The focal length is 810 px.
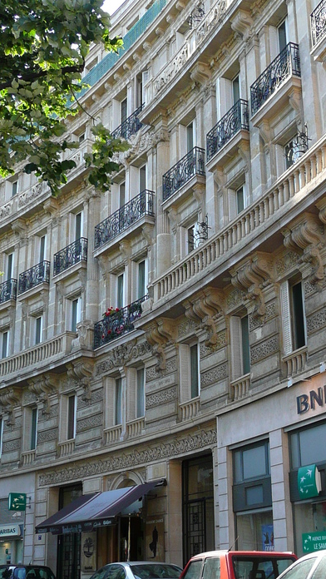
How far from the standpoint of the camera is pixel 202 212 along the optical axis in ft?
78.5

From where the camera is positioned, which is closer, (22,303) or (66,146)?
(66,146)

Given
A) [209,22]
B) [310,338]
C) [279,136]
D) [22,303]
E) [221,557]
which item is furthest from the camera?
[22,303]

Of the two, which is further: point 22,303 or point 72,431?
point 22,303

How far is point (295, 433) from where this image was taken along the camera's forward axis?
17.2 m

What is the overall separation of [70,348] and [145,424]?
20.2 ft

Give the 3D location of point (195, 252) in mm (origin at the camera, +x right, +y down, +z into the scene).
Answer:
(887, -989, 21737)

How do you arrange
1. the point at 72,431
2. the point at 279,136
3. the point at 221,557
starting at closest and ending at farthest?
the point at 221,557
the point at 279,136
the point at 72,431

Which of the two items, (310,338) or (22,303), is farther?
(22,303)

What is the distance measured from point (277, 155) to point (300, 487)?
836 centimetres

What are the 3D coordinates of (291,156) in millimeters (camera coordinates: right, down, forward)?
(3142, -3233, 19771)

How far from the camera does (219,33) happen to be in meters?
23.5

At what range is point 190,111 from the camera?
25.8 meters

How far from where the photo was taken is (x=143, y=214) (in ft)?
87.4

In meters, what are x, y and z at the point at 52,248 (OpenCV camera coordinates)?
(-4.53, -1.68, 33.47)

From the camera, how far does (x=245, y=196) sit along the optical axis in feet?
71.1

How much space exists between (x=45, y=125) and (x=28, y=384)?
20.0 meters

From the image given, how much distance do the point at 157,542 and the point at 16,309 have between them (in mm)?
15173

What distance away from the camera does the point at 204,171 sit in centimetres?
2367

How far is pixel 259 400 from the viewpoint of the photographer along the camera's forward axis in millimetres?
18417

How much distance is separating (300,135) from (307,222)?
286cm

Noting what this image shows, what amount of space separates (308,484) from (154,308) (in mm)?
8506

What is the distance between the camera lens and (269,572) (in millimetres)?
11600
